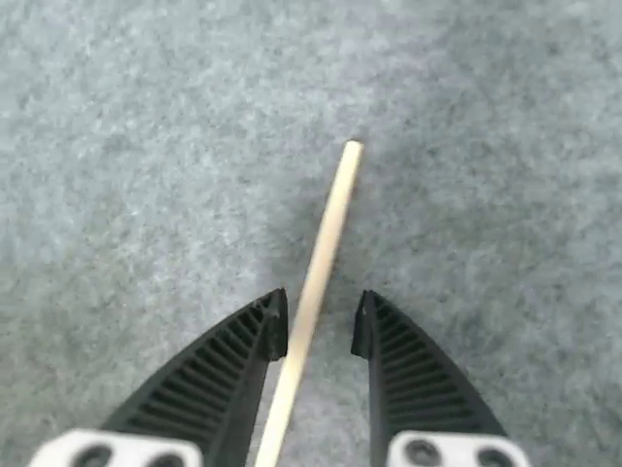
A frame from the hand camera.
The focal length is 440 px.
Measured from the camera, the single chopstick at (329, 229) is 5 in away.
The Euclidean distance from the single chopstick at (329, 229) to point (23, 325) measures 5 in.
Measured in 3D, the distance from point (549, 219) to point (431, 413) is 3 in.
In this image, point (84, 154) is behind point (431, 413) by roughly 3 in.
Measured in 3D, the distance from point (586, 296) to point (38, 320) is 7 in.
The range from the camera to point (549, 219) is 5 in.
